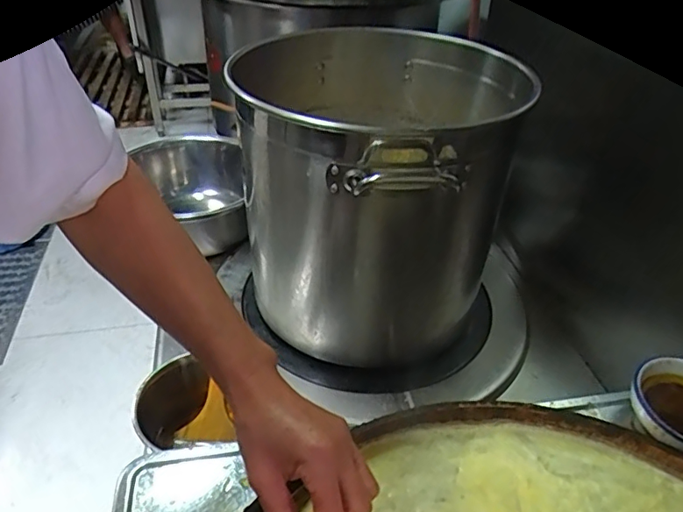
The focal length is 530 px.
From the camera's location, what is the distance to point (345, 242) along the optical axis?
0.723 meters

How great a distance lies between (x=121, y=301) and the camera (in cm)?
175.7

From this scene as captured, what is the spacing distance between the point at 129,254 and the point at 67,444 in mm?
1168

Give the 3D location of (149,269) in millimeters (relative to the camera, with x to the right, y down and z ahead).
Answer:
(-136, 10, 377)

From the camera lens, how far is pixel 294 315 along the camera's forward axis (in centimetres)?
78.0

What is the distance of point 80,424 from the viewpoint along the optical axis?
1372 mm

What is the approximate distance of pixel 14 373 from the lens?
146.2 cm

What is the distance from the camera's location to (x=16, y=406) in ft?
4.553

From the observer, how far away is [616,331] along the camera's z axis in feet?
3.194

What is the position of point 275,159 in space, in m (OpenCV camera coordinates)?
(-0.085, -0.125, 0.686)

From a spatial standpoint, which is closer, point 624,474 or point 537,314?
point 624,474

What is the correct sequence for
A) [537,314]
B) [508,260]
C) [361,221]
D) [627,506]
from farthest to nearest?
[508,260] > [537,314] > [361,221] > [627,506]

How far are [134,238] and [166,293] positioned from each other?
0.150 feet

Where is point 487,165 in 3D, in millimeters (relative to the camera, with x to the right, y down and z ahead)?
(191, -119, 697)

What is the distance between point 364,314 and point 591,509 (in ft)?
1.319

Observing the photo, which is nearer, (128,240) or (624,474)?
(128,240)

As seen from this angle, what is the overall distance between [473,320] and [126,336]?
1142 mm

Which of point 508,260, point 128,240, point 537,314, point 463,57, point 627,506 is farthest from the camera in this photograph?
point 508,260

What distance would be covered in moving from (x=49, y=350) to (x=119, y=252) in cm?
139.5

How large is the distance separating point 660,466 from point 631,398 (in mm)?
97

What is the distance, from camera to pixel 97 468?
4.044 ft

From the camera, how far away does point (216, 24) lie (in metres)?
1.286

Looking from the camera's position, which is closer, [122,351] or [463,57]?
[463,57]
